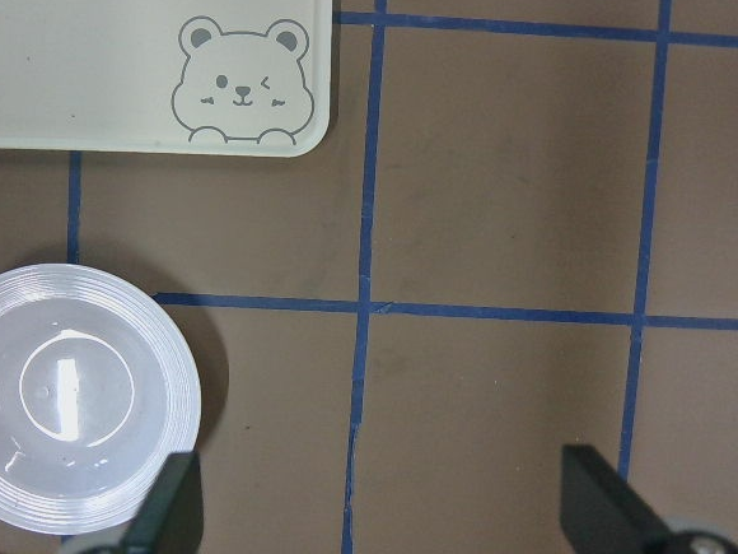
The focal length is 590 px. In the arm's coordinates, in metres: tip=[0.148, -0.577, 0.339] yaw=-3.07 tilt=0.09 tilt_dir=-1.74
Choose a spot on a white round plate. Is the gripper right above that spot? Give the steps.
White round plate: at (64, 387)
Spot straight below the gripper: (340, 307)
Offset right in the image: about -0.235 m
Offset up in the image: about -0.063 m
Image right, in the arm's axes = (cos(yaw), sin(yaw)) = (cos(-3.07), sin(-3.07)) = (-0.997, -0.072)
Image up, in the arm's axes = (-sin(yaw), cos(yaw)) = (0.072, -0.997)
Move = offset right * image right + offset up * image up = -0.235 * (-0.997, -0.072) + (-0.063) * (0.072, -0.997) = (0.230, 0.080) m
Goal = tip + move = (0.148, -0.577) + (0.230, 0.080) = (0.378, -0.497) m
Length of the move = sqrt(0.230^2 + 0.080^2) = 0.244 m
Lined up (within 0.02 m)? 0.244 >= 0.02, so no
